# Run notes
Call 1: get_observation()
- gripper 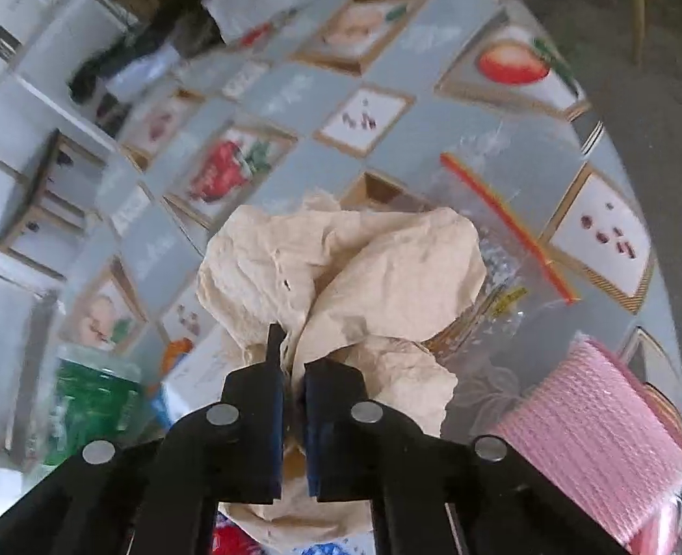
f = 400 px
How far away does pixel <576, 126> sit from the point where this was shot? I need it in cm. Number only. 21.4
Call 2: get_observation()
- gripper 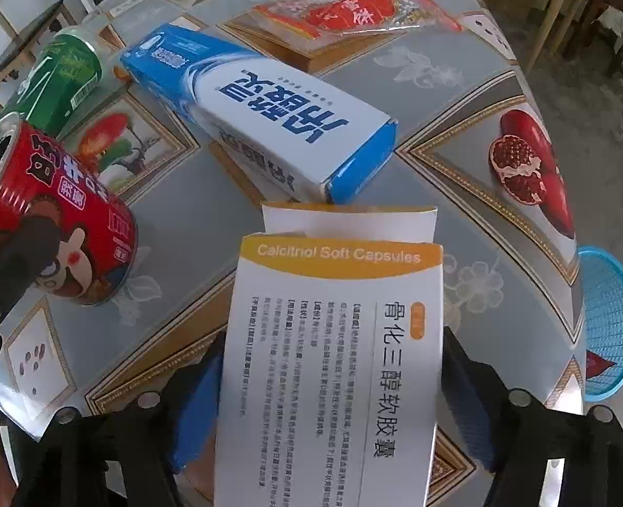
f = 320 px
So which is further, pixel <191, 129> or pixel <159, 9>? pixel <159, 9>
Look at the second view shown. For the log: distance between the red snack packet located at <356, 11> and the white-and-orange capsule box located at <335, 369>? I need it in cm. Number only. 24.3
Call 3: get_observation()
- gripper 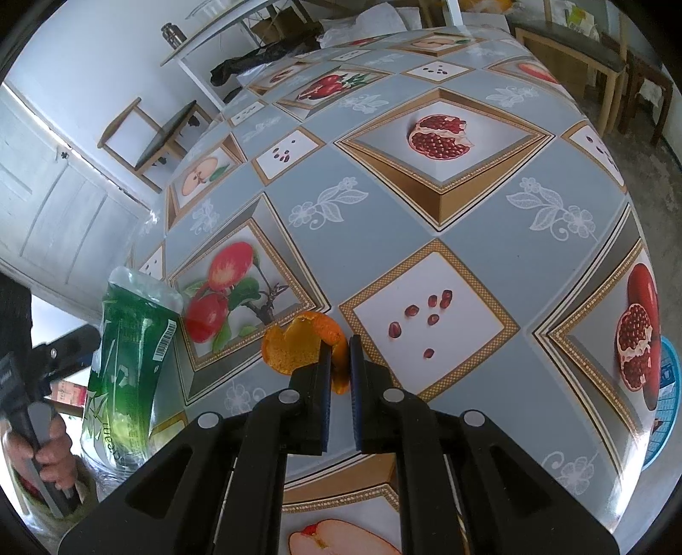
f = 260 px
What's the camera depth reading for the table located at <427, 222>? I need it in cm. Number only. 14.3
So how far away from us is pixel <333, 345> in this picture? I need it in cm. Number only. 11.2
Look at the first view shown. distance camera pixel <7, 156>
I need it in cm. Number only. 120.5
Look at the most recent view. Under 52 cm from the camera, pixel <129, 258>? Yes.
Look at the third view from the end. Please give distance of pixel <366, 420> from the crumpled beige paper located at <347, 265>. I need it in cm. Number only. 4.7
